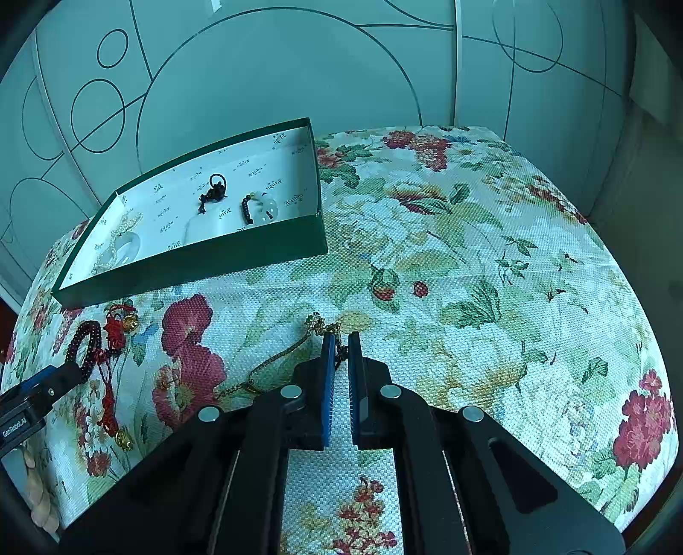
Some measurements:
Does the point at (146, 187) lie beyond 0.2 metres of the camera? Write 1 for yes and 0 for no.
1
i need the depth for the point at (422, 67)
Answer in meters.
roughly 0.289 metres
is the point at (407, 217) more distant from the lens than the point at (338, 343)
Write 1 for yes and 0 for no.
1
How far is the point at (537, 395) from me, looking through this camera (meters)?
roughly 0.103 metres
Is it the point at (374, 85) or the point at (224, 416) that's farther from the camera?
the point at (374, 85)
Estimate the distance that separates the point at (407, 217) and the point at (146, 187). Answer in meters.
roughly 0.371 metres
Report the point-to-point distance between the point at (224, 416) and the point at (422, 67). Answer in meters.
roughly 0.447 metres
